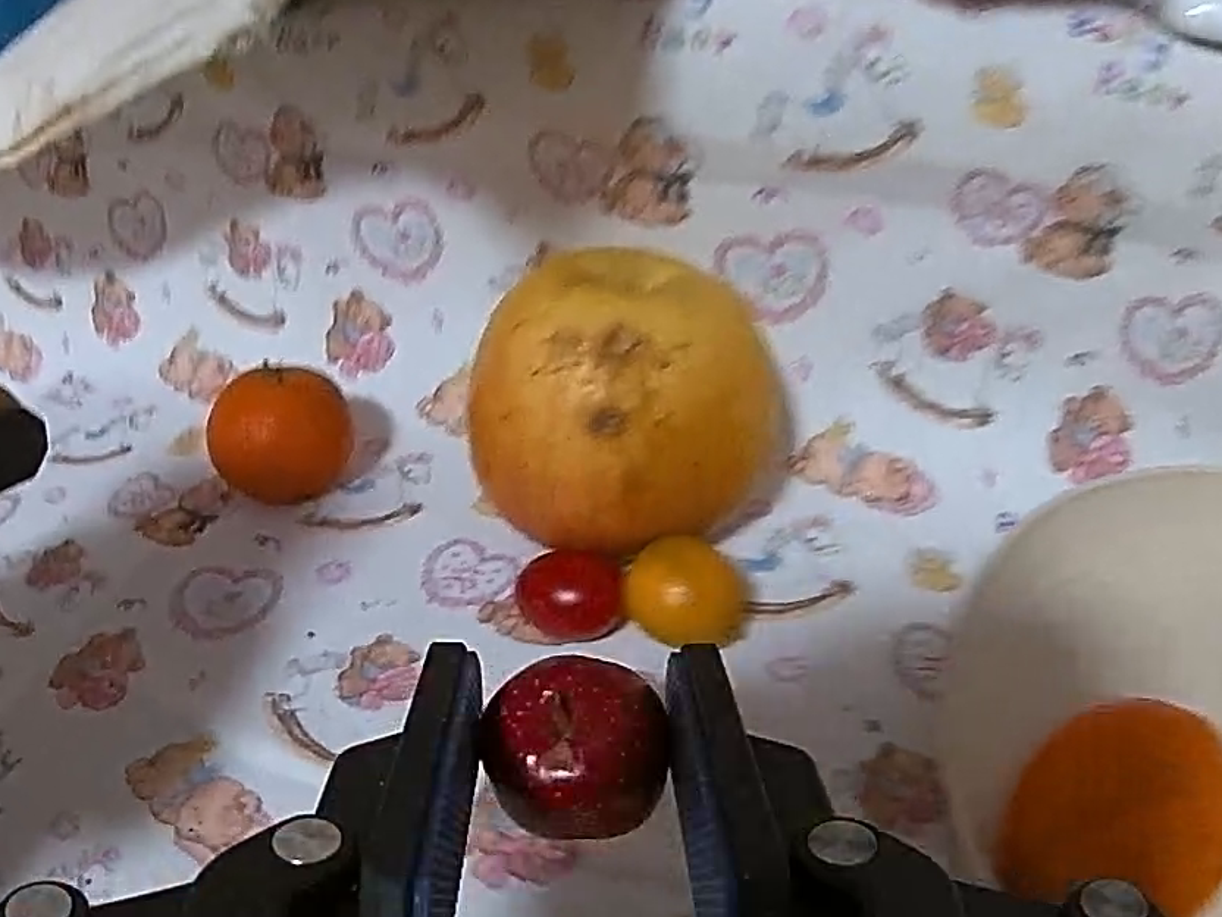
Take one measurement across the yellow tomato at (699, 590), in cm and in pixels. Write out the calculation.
Real span ≈ 3.0 cm
Edges: (623, 590), (745, 590)
Span in pixels = 745 − 623 = 122 px
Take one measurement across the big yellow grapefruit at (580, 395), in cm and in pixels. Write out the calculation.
Real span ≈ 8.2 cm
Edges: (471, 381), (777, 421)
Span in pixels = √((777 − 471)² + (421 − 381)²) = 309 px
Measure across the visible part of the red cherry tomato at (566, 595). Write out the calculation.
Real span ≈ 2.7 cm
Edges: (514, 595), (620, 595)
Span in pixels = 620 − 514 = 106 px
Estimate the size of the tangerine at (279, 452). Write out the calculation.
Real span ≈ 4.4 cm
Edges: (279, 366), (279, 504)
Span in pixels = 504 − 366 = 138 px
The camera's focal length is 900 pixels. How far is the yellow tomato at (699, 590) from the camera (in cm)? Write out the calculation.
Distance = focal length × real span / span in pixels = 900 × 3.0 / 122 = 22.1 cm
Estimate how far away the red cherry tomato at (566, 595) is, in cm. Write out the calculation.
Distance = focal length × real span / span in pixels = 900 × 2.7 / 106 = 22.9 cm
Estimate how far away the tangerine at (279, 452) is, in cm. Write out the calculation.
Distance = focal length × real span / span in pixels = 900 × 4.4 / 138 = 28.7 cm
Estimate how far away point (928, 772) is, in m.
0.188
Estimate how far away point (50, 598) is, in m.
0.255
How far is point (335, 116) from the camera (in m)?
0.293
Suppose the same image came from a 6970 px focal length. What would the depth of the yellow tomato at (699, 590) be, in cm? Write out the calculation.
Distance = focal length × real span / span in pixels = 6970 × 3.0 / 122 = 171.4 cm
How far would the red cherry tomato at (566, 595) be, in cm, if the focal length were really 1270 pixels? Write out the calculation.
Distance = focal length × real span / span in pixels = 1270 × 2.7 / 106 = 32.3 cm
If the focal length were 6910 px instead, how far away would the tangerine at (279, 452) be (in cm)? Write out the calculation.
Distance = focal length × real span / span in pixels = 6910 × 4.4 / 138 = 220.3 cm
